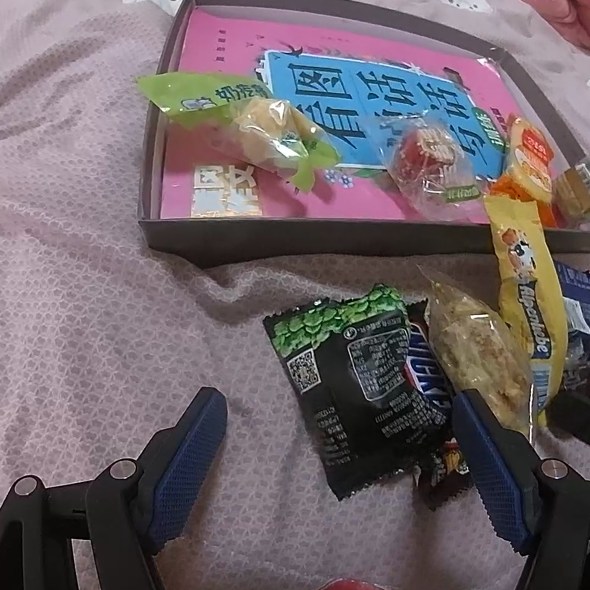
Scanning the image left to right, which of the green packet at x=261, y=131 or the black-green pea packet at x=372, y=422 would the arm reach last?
The black-green pea packet.

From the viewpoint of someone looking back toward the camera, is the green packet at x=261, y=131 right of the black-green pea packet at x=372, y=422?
Yes.

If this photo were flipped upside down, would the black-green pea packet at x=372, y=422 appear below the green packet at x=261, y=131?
No.

